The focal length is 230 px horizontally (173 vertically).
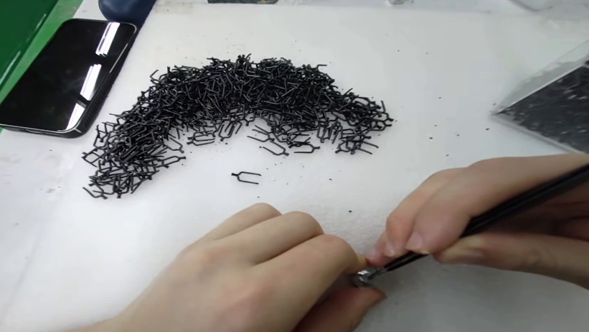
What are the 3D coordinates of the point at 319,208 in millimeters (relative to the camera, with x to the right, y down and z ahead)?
(15, 36, 146)

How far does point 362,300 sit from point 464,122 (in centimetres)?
17.8

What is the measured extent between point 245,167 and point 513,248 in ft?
0.43

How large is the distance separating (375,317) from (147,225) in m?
0.14

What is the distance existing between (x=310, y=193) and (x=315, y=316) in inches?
3.42

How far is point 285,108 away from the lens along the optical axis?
7.03 inches

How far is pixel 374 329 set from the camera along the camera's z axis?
11.3 cm

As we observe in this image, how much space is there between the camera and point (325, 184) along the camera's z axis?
0.513 feet

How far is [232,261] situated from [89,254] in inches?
4.20

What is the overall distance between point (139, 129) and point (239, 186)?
0.09 meters

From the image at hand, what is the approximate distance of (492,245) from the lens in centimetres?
9.3

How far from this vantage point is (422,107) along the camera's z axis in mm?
204

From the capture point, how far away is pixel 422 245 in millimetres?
95

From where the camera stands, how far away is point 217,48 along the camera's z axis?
21.4 cm

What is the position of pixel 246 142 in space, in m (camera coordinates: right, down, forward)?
(-0.035, -0.022, 0.164)

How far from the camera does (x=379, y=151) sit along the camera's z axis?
176 mm

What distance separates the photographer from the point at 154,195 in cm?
13.0

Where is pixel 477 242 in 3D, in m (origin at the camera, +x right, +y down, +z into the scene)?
(0.066, 0.038, 0.094)
